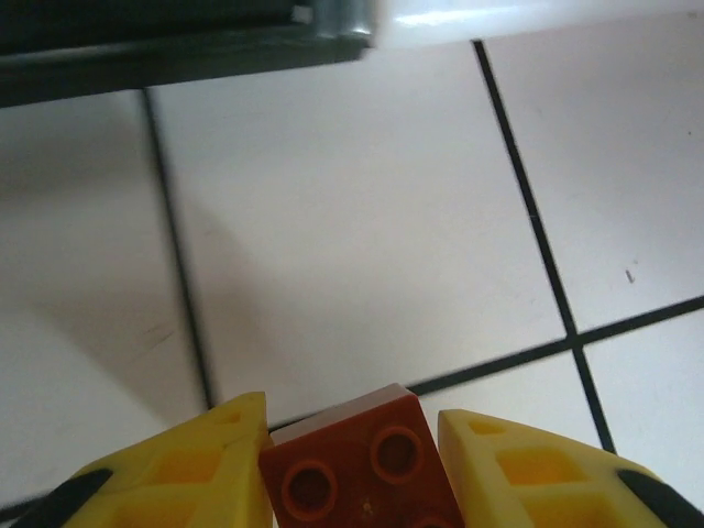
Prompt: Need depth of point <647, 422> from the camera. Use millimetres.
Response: 123 mm

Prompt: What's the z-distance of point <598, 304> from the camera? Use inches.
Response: 5.0 in

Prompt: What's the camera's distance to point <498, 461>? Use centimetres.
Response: 6.8 cm

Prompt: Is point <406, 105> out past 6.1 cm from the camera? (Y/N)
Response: Y

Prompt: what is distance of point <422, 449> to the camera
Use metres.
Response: 0.073 m

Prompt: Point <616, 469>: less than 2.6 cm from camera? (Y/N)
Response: N

